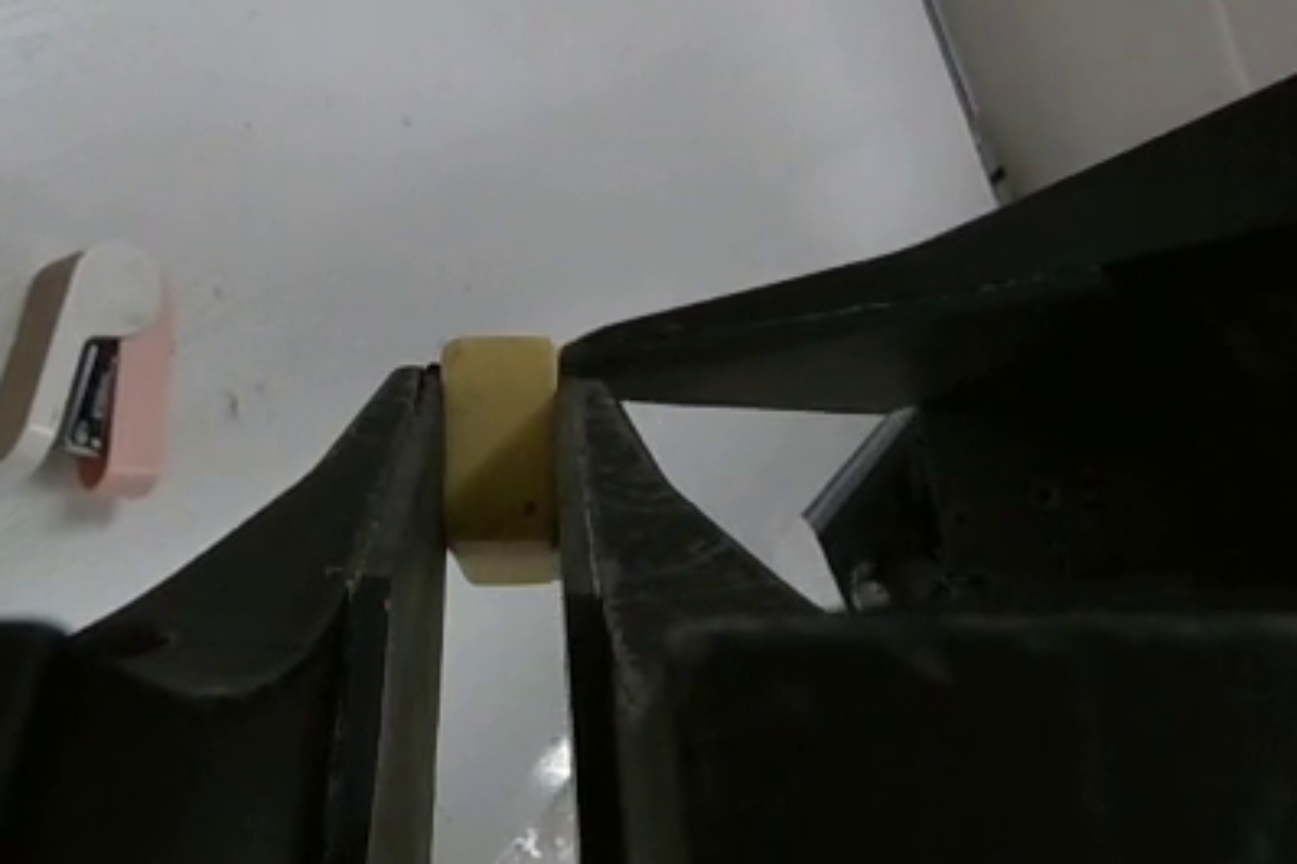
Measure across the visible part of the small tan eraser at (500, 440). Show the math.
Physical size ≈ 2.6 cm
Edge pixels: (500, 337), (500, 581)
Size in the image = 581 - 337 = 244 px
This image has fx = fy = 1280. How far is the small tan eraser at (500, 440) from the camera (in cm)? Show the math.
Depth = focal length · physical size / size in the image = 1280 · 2.6 / 244 = 13.6 cm
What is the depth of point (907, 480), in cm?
65.6
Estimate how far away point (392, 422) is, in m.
0.124
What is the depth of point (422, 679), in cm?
10.6
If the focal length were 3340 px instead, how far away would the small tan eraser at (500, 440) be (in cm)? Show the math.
Depth = focal length · physical size / size in the image = 3340 · 2.6 / 244 = 35.6 cm
